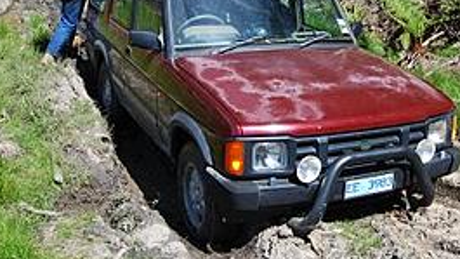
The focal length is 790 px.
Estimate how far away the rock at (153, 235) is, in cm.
503.1
